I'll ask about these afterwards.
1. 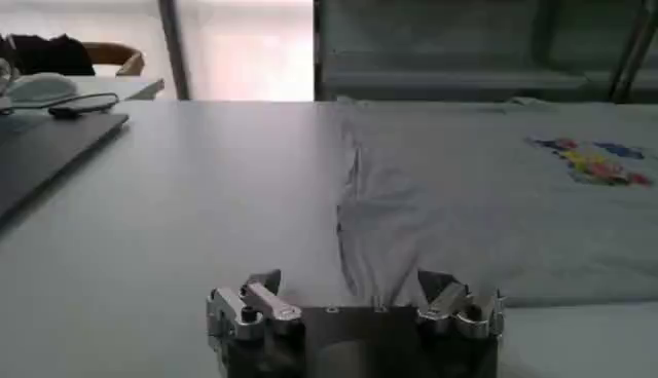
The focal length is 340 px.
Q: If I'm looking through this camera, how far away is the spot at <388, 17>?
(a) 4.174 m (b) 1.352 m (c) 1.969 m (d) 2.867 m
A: b
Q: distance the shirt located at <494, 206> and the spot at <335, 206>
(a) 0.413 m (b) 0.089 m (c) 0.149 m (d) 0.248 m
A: c
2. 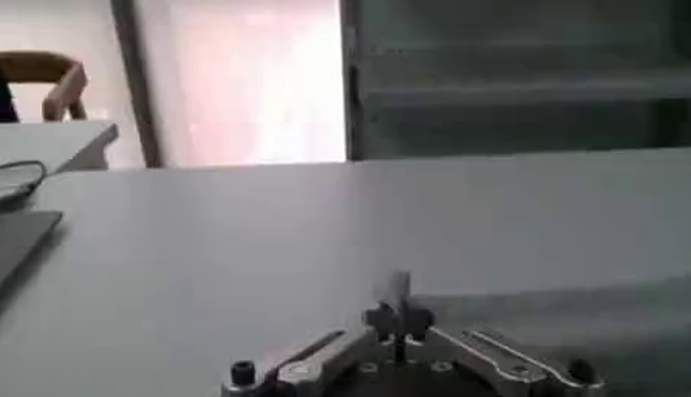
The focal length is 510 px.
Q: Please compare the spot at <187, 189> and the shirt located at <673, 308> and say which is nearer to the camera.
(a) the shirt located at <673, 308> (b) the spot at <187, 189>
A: a
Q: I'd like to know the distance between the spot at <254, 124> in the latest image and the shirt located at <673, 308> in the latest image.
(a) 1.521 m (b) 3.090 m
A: a
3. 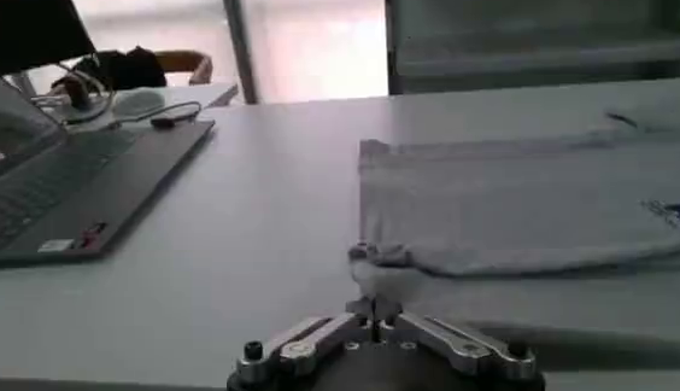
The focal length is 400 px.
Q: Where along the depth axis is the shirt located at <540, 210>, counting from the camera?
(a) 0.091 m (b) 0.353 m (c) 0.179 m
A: b
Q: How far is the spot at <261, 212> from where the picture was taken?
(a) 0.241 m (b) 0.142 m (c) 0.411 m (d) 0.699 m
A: c
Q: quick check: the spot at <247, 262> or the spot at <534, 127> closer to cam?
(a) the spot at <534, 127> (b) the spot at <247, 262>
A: b
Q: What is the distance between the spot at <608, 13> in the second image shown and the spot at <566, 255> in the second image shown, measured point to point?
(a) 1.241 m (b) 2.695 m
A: a
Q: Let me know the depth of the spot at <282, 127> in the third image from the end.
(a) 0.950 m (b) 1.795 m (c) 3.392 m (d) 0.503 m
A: d
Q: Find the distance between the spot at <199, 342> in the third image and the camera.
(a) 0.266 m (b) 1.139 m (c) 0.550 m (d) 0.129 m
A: a
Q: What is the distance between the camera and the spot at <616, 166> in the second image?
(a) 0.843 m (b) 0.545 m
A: b
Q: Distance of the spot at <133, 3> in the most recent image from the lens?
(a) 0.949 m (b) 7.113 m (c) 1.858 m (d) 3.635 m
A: c
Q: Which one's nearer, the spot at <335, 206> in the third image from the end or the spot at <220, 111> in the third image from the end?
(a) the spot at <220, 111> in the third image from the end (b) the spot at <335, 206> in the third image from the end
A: b
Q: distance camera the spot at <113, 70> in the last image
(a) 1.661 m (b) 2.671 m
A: a
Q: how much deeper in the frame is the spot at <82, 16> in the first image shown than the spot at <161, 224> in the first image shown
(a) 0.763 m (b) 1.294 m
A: b
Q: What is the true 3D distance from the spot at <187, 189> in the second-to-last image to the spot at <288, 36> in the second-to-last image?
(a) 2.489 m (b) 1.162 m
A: b
